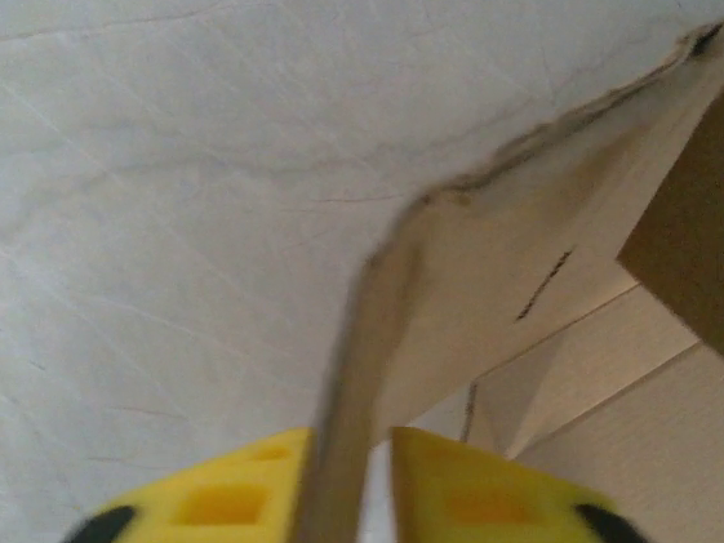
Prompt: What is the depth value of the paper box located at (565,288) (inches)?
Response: 7.2

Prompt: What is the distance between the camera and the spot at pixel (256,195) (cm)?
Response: 16.5

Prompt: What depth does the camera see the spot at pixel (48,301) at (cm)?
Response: 15.2

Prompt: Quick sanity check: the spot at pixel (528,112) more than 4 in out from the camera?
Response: Yep.

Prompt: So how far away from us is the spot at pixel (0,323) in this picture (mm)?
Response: 149

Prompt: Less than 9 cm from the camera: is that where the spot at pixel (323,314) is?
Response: Nope.

